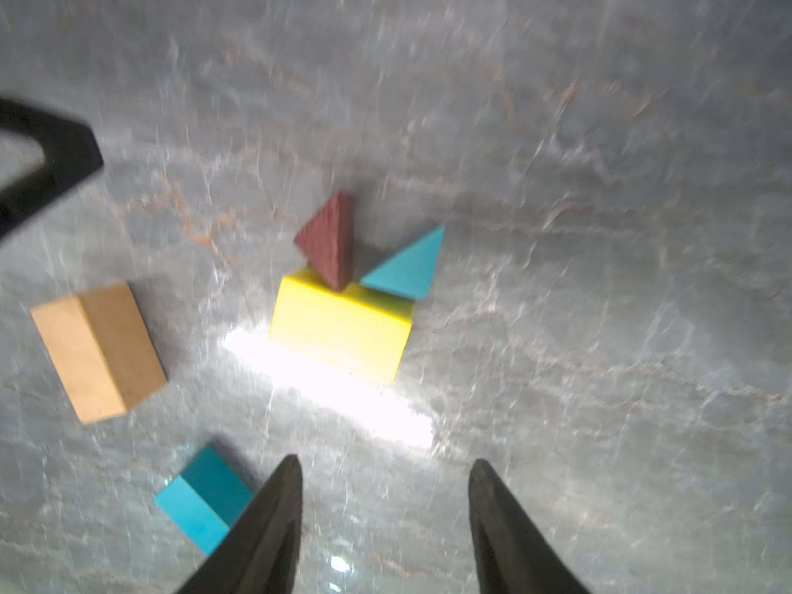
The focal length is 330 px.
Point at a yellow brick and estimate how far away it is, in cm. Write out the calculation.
Pixel: (349, 328)
Edge pixels: (275, 304), (405, 345)
Span in pixels = sqrt((405 - 275)^2 + (345 - 304)^2) = 136 px
Actual span: about 5.9 cm
Depth = focal length * actual span / span in pixels = 330 * 5.9 / 136 = 14.3 cm
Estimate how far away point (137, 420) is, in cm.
20.5
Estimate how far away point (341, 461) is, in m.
0.194
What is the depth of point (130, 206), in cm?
17.9
